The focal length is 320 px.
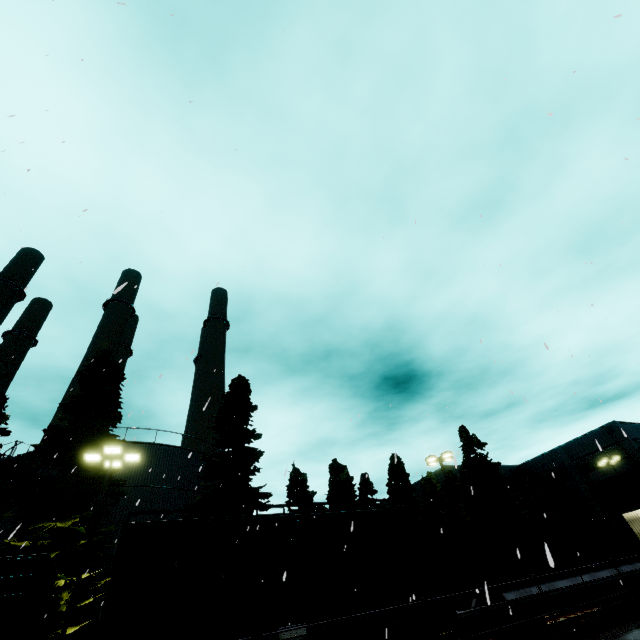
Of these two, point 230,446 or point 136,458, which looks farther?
point 230,446

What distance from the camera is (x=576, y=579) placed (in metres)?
14.3

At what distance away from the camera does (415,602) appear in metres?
10.1

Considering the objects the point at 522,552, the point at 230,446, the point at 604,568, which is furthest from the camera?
the point at 230,446

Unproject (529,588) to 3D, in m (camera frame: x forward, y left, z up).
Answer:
(13.23, -8.66, -11.10)

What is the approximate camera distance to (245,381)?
1043 inches

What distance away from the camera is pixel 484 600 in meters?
12.4

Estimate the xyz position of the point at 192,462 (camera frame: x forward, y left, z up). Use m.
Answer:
(25.92, 10.33, -11.54)

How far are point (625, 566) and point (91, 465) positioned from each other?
29.6 meters

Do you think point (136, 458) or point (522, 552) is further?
point (136, 458)

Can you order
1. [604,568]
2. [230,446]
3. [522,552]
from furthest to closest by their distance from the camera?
[230,446], [604,568], [522,552]

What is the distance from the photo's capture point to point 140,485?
73.6ft

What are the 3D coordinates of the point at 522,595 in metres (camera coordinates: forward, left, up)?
(12.82, -8.11, -11.04)

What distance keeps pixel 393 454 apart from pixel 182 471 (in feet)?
87.4

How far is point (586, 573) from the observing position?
1491cm

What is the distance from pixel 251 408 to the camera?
25859 mm

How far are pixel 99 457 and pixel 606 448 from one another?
5738 cm

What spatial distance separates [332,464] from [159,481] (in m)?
24.9

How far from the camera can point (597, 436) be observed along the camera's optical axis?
44125mm

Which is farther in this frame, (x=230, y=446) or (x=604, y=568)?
(x=230, y=446)

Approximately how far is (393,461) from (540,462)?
1080 inches

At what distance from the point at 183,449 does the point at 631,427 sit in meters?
57.0

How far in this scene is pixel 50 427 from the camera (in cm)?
1891
